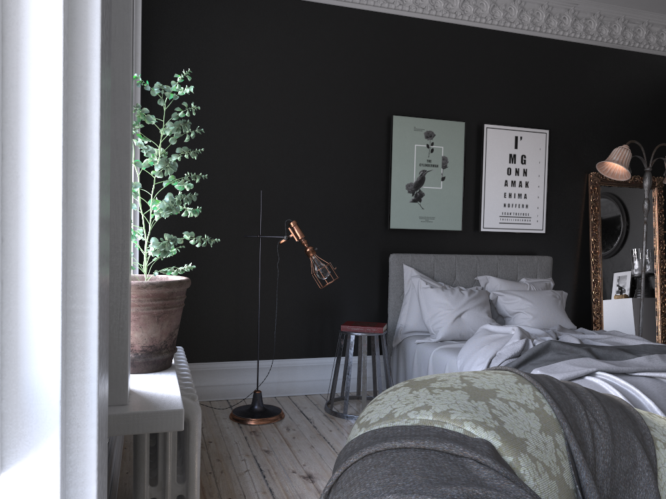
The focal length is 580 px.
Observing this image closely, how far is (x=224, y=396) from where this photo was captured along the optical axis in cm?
500

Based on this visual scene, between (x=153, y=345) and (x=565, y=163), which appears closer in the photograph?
(x=153, y=345)

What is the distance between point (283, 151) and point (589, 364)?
119 inches

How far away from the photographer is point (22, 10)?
55cm

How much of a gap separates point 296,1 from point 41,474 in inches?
203

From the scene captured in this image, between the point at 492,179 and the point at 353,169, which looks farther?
the point at 492,179

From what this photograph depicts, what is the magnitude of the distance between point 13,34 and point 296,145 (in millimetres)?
4659

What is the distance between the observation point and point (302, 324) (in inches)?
206

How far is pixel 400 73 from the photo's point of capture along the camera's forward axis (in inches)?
213

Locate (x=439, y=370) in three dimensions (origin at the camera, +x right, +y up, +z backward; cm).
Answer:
(82, -84, -441)

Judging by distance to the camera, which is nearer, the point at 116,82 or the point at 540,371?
the point at 116,82

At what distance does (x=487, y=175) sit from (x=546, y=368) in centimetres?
274

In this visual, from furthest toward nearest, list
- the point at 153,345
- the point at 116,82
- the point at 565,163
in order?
the point at 565,163 → the point at 153,345 → the point at 116,82

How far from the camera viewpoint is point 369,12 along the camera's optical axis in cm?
529

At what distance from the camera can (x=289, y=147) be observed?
16.8 ft

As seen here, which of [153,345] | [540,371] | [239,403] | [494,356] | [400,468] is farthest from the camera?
[239,403]

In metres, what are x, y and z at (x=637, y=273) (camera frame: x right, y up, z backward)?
(3.28, -0.13, -6.22)

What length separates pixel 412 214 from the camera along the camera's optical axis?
5.45 metres

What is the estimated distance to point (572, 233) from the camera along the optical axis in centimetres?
609

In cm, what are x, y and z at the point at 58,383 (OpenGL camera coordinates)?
(-27, -12, -58)

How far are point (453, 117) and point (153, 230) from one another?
3.01 meters

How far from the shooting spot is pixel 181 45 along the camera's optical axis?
4.80 m

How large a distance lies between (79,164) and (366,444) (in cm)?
58
